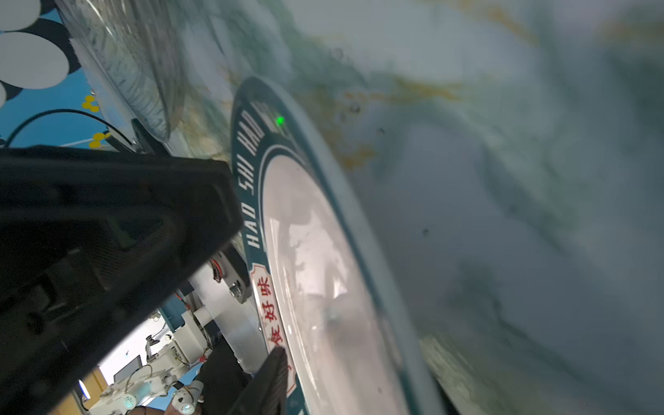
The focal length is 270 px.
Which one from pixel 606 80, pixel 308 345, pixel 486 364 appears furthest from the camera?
pixel 308 345

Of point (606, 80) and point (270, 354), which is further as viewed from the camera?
point (270, 354)

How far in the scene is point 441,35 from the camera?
0.174 feet

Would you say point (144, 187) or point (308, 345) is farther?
point (308, 345)

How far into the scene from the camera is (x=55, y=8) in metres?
0.35

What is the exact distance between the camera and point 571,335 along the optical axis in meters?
0.06

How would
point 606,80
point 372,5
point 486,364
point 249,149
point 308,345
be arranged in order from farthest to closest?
point 308,345
point 249,149
point 486,364
point 372,5
point 606,80

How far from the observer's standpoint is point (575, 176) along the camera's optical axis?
0.156 ft

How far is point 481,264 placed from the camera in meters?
0.07

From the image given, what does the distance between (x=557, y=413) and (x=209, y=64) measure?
17.5 cm

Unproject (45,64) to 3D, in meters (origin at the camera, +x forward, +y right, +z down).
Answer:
(0.391, -0.396, -0.185)

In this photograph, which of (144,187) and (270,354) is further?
(270,354)

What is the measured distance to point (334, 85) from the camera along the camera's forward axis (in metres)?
0.08

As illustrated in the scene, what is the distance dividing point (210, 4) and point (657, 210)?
14.1 cm

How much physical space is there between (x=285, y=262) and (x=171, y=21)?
4.96 inches

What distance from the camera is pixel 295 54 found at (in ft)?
0.28

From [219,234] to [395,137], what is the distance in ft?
0.17

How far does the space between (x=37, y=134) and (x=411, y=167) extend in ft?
2.05

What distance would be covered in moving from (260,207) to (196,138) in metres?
0.09

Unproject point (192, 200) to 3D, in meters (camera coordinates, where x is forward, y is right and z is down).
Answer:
(0.067, -0.033, -0.002)

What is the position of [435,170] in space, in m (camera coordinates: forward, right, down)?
(0.067, 0.026, -0.009)

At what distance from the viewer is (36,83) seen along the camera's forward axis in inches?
15.80

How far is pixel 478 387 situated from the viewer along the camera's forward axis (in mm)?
92
